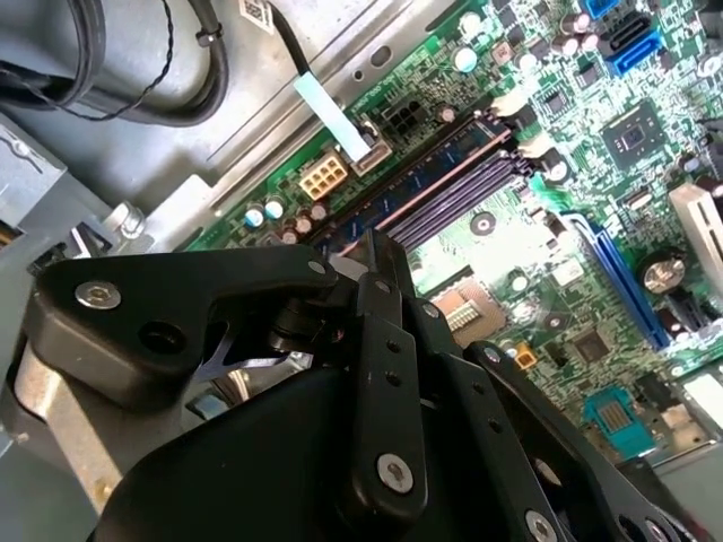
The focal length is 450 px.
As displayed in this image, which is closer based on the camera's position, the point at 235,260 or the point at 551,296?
the point at 235,260

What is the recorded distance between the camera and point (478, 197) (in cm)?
19.6

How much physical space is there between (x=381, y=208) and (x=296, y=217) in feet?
0.131

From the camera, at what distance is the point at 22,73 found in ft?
0.515

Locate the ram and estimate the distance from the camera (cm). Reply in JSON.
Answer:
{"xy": [424, 169], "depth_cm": 17.5}

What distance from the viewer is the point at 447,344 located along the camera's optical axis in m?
0.113

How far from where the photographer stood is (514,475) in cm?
7.0

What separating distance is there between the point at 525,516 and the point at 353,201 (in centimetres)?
15.1

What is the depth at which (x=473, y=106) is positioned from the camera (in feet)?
0.596

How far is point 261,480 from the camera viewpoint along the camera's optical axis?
0.061 metres

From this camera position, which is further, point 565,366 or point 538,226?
point 565,366

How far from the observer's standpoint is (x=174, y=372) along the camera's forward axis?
0.214 feet

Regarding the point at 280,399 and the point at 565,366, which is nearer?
the point at 280,399

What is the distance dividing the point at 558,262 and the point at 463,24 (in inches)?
4.76

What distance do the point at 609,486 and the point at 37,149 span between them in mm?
181

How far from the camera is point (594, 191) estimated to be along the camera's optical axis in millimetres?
203

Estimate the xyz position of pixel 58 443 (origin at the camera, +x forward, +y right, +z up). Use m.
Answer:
(0.070, -0.048, -0.027)

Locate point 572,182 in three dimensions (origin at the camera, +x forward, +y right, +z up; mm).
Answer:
(201, 96, 40)
